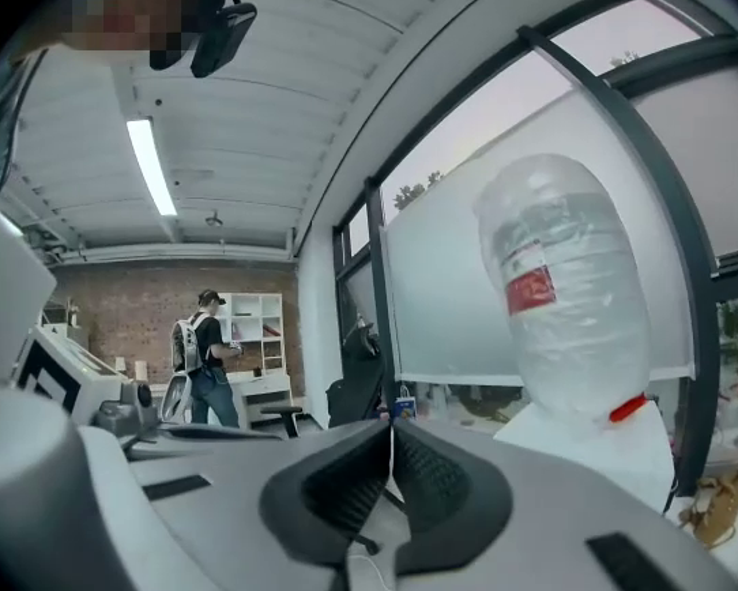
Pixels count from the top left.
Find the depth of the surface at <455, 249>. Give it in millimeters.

Close to 1105 mm.

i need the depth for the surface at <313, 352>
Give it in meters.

2.472 m.

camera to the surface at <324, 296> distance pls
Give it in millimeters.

Close to 2478 mm.

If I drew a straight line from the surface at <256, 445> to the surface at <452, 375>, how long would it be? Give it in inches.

approx 48.7 in

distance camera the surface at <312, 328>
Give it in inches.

About 98.8 in.

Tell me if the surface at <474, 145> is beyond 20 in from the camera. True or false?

True

